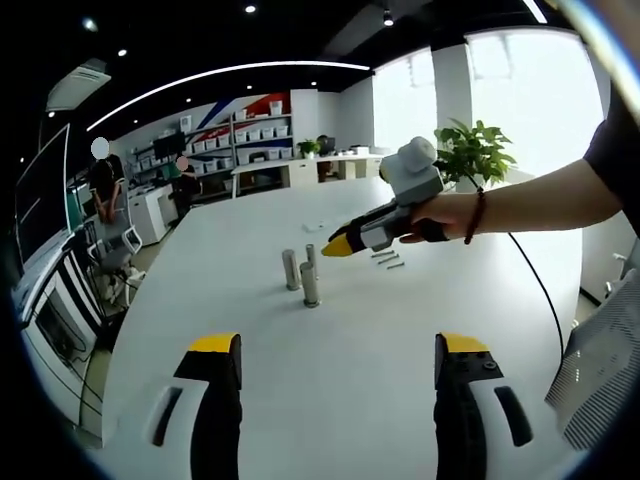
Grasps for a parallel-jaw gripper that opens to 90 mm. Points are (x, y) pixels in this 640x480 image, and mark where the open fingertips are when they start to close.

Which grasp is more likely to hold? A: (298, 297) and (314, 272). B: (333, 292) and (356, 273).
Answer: A

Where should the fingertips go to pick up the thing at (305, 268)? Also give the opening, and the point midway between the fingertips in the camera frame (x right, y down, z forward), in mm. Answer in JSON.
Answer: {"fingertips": [[295, 294], [320, 275]], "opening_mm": 52, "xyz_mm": [-32, 57, 285]}

